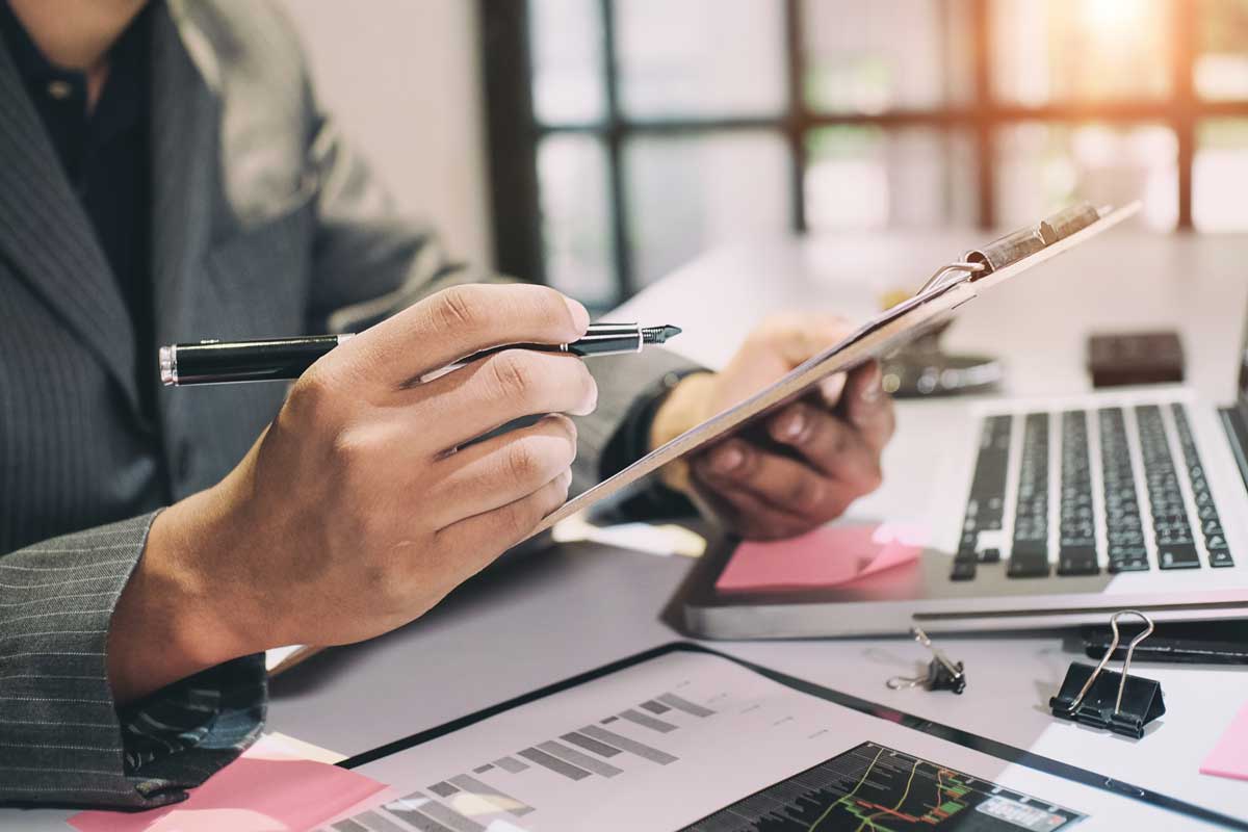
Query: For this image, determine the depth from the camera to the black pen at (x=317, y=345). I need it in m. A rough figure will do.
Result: about 0.60 meters
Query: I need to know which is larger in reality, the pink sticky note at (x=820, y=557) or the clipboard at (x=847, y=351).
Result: the clipboard
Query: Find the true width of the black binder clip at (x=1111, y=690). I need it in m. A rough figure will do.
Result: about 0.03 meters
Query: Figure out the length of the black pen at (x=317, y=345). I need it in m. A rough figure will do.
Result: about 0.16 meters
